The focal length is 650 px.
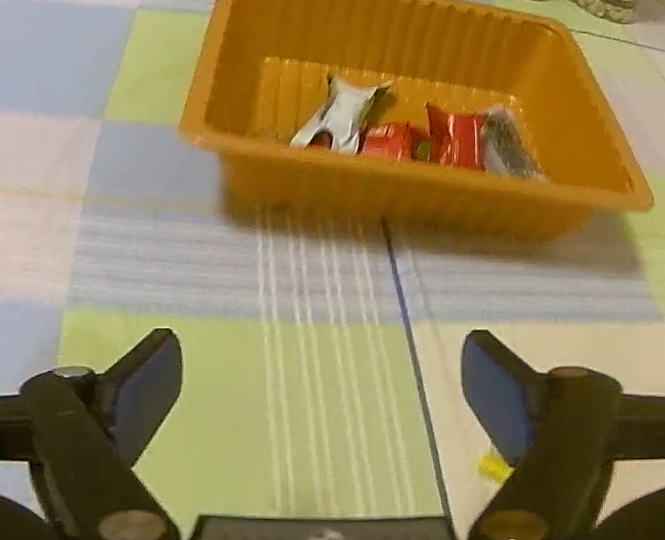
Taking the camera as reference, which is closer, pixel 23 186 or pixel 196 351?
pixel 196 351

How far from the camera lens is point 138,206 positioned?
361mm

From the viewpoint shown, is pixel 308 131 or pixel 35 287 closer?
pixel 35 287

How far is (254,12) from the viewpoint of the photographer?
45.4 cm

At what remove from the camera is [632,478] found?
30.6cm

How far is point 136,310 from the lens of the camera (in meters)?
0.32

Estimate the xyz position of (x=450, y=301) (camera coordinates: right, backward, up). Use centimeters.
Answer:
(6.6, -36.5, -1.8)

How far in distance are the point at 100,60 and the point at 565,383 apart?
1.408 ft

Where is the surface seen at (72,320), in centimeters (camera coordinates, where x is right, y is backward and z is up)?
(-12.8, -30.6, -2.8)

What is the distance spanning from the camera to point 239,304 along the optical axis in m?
0.34

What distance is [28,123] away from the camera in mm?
381

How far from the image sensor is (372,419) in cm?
31.0

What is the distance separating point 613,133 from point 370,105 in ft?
0.54

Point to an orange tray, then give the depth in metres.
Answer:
[428, 202], 0.369 metres

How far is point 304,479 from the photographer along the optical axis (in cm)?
28.3

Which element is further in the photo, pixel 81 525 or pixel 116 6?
pixel 116 6

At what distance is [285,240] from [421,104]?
0.18 meters

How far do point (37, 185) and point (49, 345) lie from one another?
0.11 m
